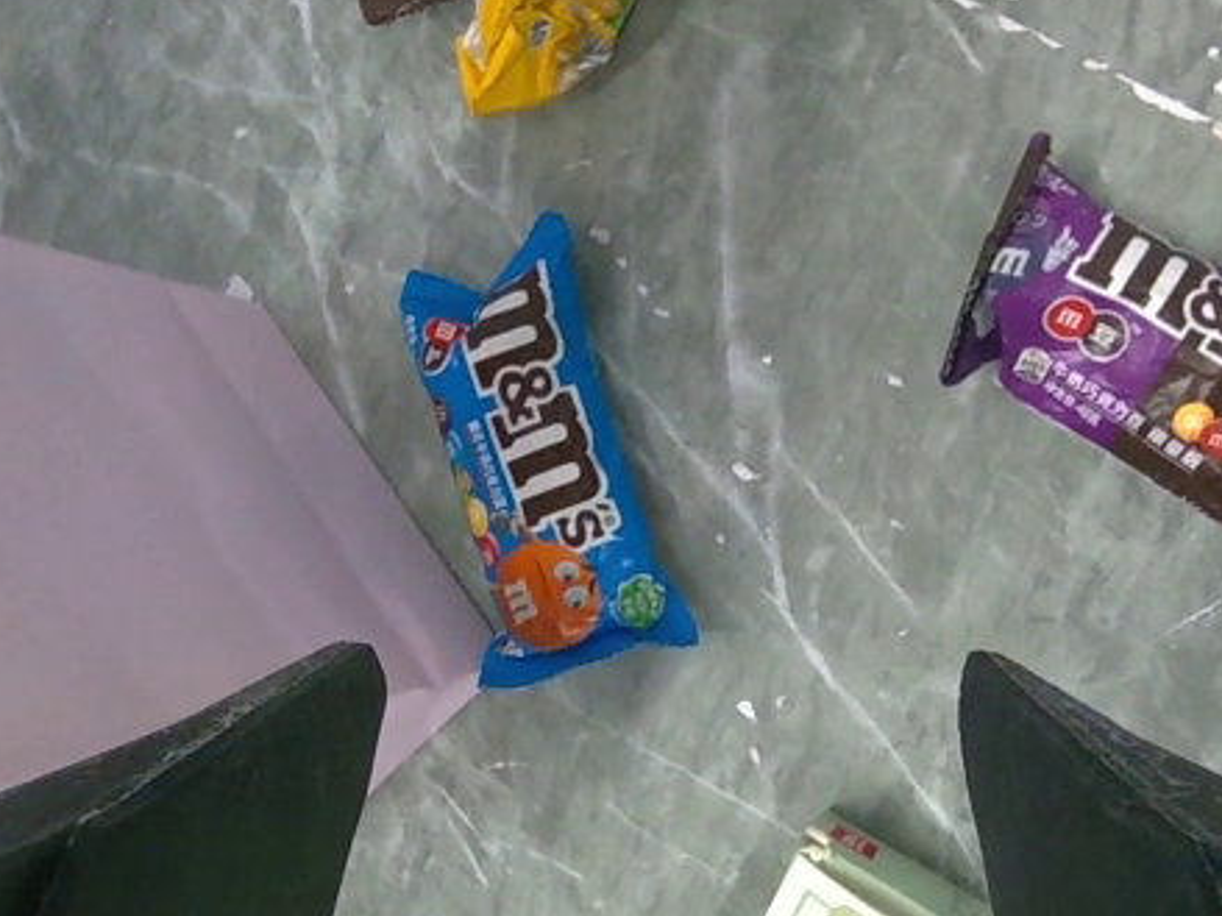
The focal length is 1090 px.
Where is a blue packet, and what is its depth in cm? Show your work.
Position in the image: (505, 357)
Opposite edges: (496, 286), (589, 662)
Size in pixels = √((589 - 496)² + (662 - 286)²) = 387 px
Real size ≈ 10.8 cm
Depth = focal length × real size / size in pixels = 1090 × 10.8 / 387 = 30.4 cm
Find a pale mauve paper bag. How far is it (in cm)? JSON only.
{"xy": [104, 510], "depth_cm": 23.5}
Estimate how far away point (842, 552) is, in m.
0.300
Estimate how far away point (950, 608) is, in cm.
29.1
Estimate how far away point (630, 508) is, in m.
0.300
